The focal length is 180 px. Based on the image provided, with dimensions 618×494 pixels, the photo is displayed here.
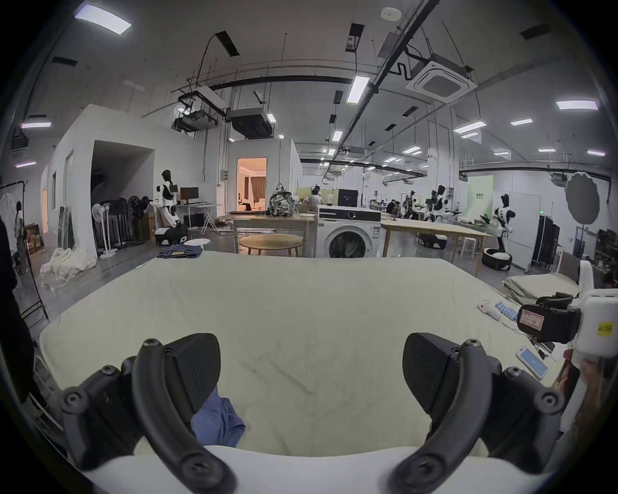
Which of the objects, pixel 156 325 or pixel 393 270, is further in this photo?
pixel 393 270

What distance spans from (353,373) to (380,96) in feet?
26.816

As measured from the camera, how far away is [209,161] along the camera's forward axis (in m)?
5.288

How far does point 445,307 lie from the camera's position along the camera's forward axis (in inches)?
22.81

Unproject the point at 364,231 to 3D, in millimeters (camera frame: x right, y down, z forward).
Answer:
(514, -152, 1641)

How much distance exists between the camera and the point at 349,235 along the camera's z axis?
5.600 feet

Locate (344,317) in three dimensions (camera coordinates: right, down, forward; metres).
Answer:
(0.117, 0.230, 0.567)

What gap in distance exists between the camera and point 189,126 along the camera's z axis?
13.920 feet

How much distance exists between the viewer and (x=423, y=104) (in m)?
4.851

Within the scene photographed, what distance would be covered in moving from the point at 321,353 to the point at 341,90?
7958 mm

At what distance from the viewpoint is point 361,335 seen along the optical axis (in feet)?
1.588

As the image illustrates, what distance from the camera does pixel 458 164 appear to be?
4988 mm

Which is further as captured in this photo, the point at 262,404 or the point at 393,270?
the point at 393,270

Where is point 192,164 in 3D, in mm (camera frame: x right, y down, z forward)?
(-3950, -2819, 5000)

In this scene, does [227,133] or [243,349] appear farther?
[227,133]

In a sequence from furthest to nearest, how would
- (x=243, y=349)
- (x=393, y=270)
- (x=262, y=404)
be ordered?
(x=393, y=270)
(x=243, y=349)
(x=262, y=404)

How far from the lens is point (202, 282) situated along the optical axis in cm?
71.1

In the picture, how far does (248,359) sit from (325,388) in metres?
0.193

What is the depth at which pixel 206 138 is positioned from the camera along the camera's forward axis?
5.052 m

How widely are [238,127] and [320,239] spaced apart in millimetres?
5320

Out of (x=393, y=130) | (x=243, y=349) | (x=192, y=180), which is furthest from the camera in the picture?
(x=393, y=130)

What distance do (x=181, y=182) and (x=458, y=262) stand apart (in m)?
7.611

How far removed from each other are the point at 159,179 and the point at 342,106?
24.901 ft
